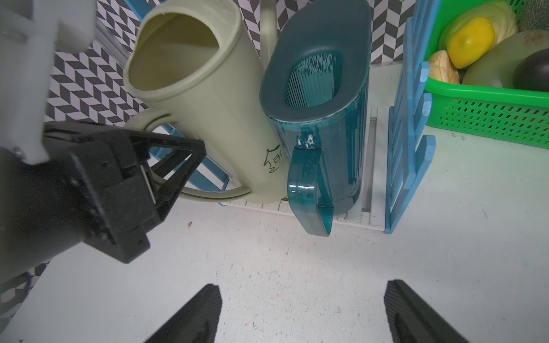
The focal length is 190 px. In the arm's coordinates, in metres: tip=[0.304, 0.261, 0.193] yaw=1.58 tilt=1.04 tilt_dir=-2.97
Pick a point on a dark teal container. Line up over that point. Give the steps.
Dark teal container: pixel (323, 118)
Going straight down, the gripper lands at: (326, 299)
Error right in the image ~ 0.025 m
Error up in the image ~ 0.096 m
Image right, in the arm's axes = (cos(yaw), sin(yaw)) = (cos(1.58), sin(1.58)) = (-0.009, 1.000)
Image up, in the arm's axes = (-sin(yaw), cos(yaw)) = (-1.000, -0.009)
Move = error right * image right + error up * image up = 0.025 * (-0.009, 1.000) + 0.096 * (-1.000, -0.009) = (-0.096, 0.024) m
Goal = tip + move = (0.304, 0.261) + (-0.096, 0.024) = (0.208, 0.285) m
Distance to move = sqrt((-0.096)**2 + 0.024**2) = 0.099 m
Lined up already (within 0.02 m)? 0.099 >= 0.02, so no
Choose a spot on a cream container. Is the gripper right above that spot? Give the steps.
Cream container: pixel (214, 104)
Going straight down, the gripper lands at: (326, 299)
Error right in the image ~ -0.063 m
Error up in the image ~ 0.128 m
Image right, in the arm's axes = (cos(yaw), sin(yaw)) = (cos(1.58), sin(1.58)) = (-0.009, 1.000)
Image up, in the arm's axes = (-sin(yaw), cos(yaw)) = (-1.000, -0.009)
Move = error right * image right + error up * image up = -0.063 * (-0.009, 1.000) + 0.128 * (-1.000, -0.009) = (-0.127, -0.064) m
Goal = tip + move = (0.304, 0.261) + (-0.127, -0.064) = (0.177, 0.197) m
Distance to move = sqrt((-0.127)**2 + (-0.064)**2) = 0.142 m
Lined up (within 0.02 m)? 0.142 >= 0.02, so no
